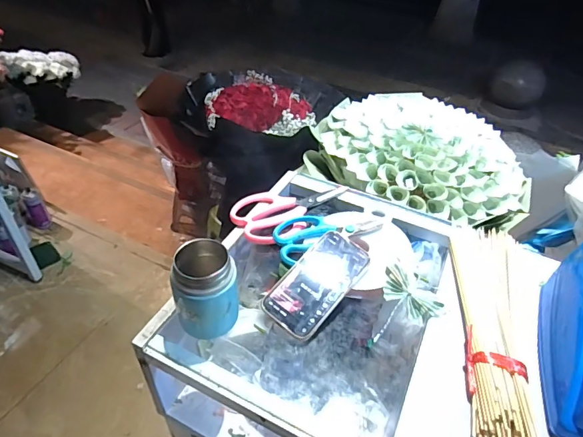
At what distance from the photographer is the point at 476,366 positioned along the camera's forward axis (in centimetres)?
44.7

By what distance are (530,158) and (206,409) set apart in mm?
967

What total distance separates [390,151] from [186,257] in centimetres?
57.9

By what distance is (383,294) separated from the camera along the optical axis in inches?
20.24

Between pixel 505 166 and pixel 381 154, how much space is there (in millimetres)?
277

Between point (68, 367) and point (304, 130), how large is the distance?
0.98 metres

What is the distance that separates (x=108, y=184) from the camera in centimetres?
216.5

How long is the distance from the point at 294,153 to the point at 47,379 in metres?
0.97

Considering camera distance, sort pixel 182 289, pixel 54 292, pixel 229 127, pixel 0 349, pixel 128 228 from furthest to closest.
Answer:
pixel 128 228 → pixel 54 292 → pixel 0 349 → pixel 229 127 → pixel 182 289

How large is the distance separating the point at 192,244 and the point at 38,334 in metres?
1.15

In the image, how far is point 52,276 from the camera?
1.47m

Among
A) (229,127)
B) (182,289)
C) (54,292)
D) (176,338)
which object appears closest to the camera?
(182,289)

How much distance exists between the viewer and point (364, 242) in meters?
0.58

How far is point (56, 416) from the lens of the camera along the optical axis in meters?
1.13

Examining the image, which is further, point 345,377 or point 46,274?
point 46,274

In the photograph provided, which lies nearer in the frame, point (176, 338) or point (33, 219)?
point (176, 338)

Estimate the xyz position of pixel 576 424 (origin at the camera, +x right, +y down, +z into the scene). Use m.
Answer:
(0.274, 0.198, 0.396)

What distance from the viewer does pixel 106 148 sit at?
2.67m

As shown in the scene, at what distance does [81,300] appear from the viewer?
140.8 centimetres

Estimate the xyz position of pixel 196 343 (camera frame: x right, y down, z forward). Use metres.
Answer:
(-0.135, 0.179, 0.590)

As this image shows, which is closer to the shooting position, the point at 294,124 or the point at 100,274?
the point at 294,124

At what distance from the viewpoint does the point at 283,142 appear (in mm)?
1089

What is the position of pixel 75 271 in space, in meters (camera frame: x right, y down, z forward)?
(-0.782, 0.192, 1.493)
